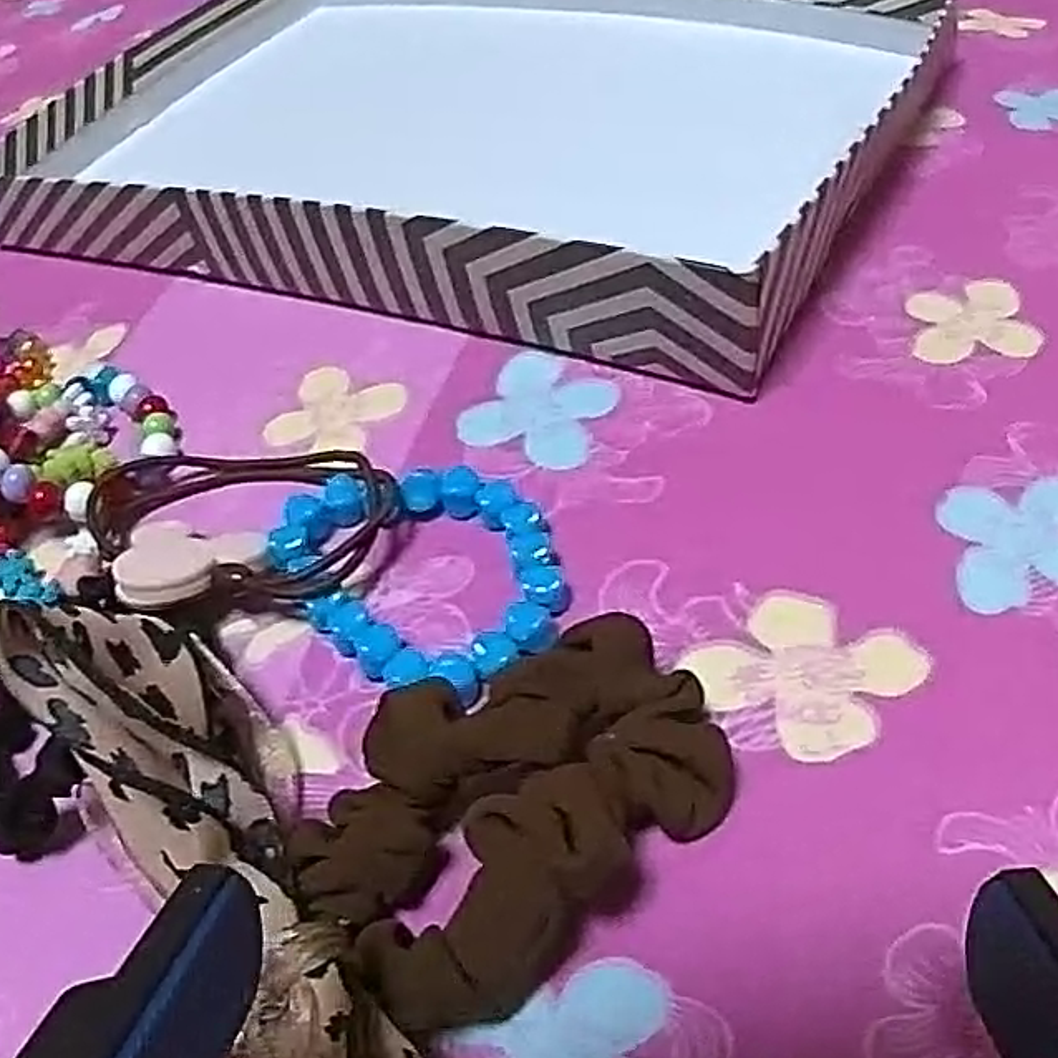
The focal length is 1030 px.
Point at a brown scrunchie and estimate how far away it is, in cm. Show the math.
Position in the image: (581, 745)
Endpoints: (353, 943), (654, 667)
Size in pixels = sqrt((654 - 353)**2 + (943 - 667)**2) = 408 px
True size ~ 6.8 cm
Distance from the camera = focal length * true size / size in pixels = 1030 * 6.8 / 408 = 17.2 cm
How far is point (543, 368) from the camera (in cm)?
25.4
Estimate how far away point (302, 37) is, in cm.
43.1
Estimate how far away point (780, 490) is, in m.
0.22
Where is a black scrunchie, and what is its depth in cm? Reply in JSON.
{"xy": [9, 805], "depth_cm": 18.2}
